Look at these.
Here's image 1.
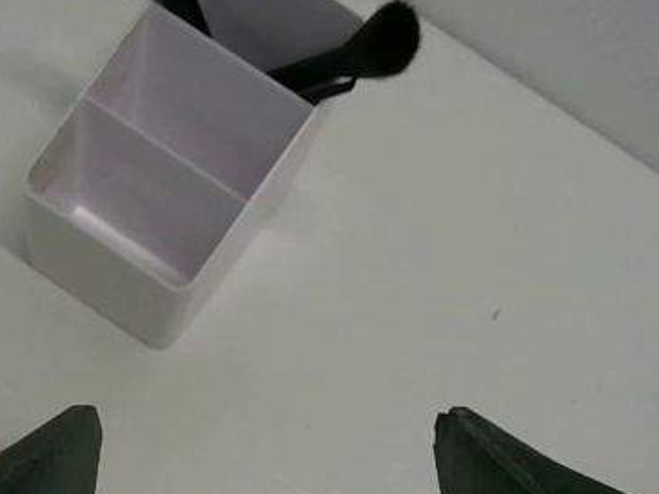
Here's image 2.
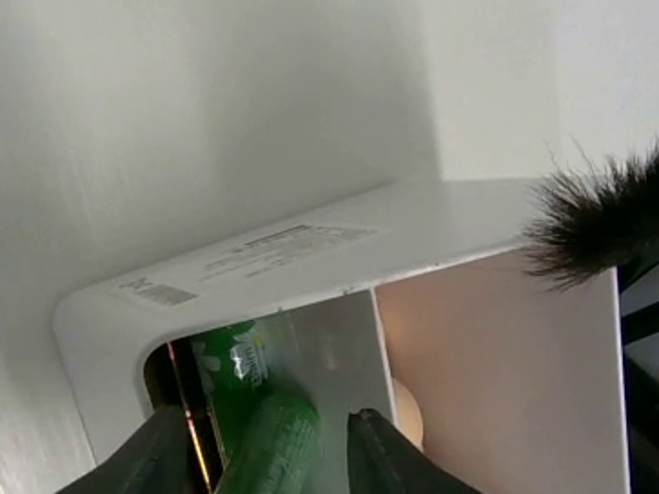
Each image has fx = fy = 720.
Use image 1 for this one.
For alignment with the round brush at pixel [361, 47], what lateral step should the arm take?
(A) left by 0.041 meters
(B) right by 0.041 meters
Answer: B
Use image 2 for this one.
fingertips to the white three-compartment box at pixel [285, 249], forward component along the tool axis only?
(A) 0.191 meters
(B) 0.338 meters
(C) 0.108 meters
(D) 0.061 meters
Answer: D
